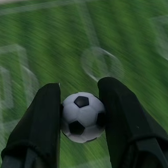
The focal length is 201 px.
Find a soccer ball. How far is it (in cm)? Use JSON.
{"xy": [82, 116], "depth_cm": 8.0}
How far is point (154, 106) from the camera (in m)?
0.18
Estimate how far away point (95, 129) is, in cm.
8.1
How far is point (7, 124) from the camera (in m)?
0.17
